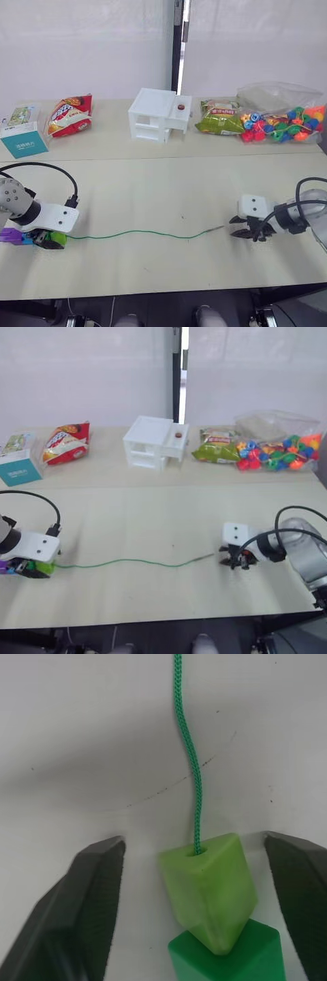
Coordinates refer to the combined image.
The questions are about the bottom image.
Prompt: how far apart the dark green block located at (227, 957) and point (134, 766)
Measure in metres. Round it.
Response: 0.07 m

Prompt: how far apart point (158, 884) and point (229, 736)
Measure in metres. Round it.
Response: 0.06 m

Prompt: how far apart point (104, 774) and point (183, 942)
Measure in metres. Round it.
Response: 0.07 m

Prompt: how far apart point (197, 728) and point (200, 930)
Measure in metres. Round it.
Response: 0.07 m

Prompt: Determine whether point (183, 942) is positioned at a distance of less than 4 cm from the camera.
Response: no

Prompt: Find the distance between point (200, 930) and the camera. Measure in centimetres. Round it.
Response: 8 cm

